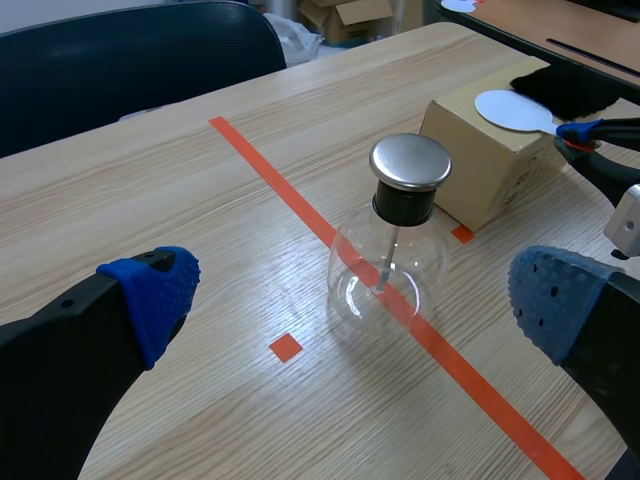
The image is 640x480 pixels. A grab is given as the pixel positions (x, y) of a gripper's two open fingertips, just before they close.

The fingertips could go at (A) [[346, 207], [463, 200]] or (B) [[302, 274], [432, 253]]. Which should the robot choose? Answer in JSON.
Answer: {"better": "A", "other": "misses"}

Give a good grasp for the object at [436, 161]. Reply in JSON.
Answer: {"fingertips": [[358, 204], [446, 187]]}

